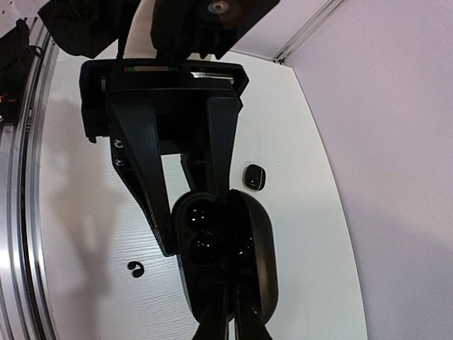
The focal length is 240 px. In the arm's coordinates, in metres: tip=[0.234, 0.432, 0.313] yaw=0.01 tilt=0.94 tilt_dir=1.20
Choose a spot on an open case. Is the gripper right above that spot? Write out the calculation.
Open case: at (202, 234)
Where the gripper would land: (230, 293)
Offset right in the image ≈ -0.013 m
Offset up in the image ≈ 0.026 m
Image right, in the arm's axes = (cos(yaw), sin(yaw)) = (cos(0.01), sin(0.01)) = (1.000, 0.010)
Image up, in the arm's axes = (-sin(yaw), cos(yaw)) = (-0.010, 1.000)
Move = offset right × image right + offset up × image up = -0.013 × (1.000, 0.010) + 0.026 × (-0.010, 1.000) = (-0.013, 0.026) m
Target = tip + move = (0.234, 0.432) + (-0.013, 0.026) = (0.221, 0.458) m
Length of the move = √((-0.013)² + 0.026²) = 0.029 m
Lined up (within 0.02 m)? 0.029 ≥ 0.02, so no
